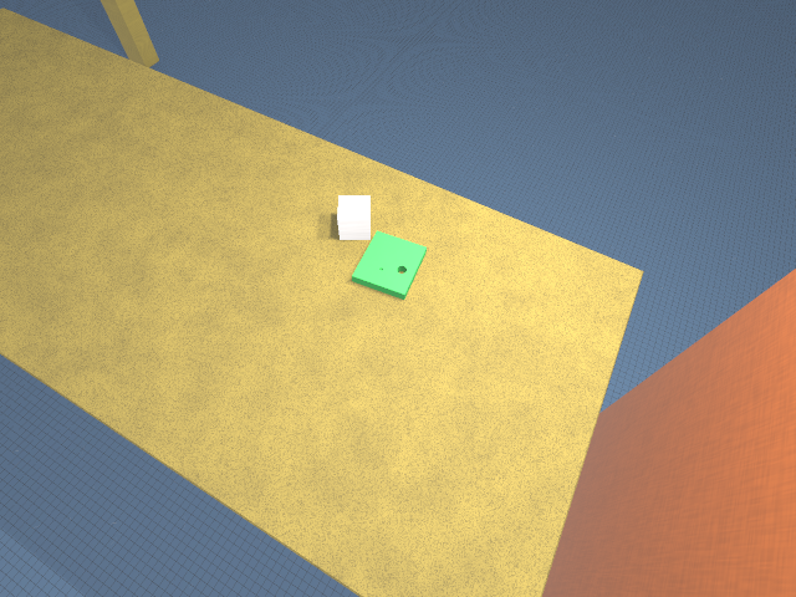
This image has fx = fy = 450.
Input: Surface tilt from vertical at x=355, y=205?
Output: 90°
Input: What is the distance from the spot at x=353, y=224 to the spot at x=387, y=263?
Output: 8.1cm
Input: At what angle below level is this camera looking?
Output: 58°
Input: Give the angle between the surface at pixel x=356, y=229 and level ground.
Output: 90°
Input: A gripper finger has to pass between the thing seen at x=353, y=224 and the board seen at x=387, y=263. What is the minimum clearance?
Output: 0.6cm
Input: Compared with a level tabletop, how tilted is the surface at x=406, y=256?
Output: 0°
